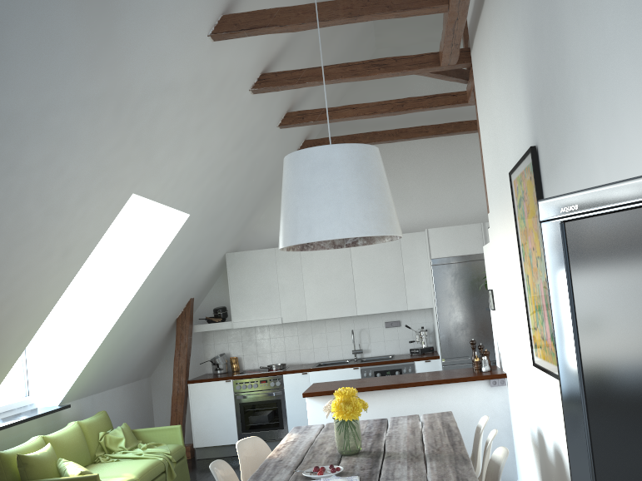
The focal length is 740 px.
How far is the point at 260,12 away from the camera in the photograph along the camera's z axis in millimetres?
4982

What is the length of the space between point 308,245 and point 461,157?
518 cm

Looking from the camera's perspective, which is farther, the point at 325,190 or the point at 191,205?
the point at 191,205

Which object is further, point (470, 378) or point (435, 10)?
point (470, 378)

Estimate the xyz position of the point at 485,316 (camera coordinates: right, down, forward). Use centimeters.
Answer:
(185, 86, 820)

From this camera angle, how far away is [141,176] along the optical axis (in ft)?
17.9

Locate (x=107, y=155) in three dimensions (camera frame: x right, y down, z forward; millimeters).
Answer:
(-1361, -545, 4813)

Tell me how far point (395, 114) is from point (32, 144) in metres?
4.32

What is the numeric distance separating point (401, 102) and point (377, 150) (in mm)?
3577

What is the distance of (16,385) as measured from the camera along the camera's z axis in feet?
85.4

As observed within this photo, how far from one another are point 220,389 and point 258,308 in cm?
105

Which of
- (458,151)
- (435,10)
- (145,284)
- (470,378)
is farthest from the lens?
(458,151)

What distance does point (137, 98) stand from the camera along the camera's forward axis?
4.71 m

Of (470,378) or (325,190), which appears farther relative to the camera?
(470,378)

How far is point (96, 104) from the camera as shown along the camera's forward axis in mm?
4316

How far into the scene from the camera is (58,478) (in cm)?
526

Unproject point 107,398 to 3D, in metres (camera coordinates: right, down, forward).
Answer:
(-2.30, 1.70, 8.05)

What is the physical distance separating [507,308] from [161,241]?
3284 millimetres

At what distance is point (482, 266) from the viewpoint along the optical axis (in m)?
8.25

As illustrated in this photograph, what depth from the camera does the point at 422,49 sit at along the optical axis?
9304 millimetres

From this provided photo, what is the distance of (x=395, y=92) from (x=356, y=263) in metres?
2.26

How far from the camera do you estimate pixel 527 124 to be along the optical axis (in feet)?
12.8

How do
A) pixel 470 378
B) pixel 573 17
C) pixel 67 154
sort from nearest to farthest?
pixel 573 17
pixel 67 154
pixel 470 378
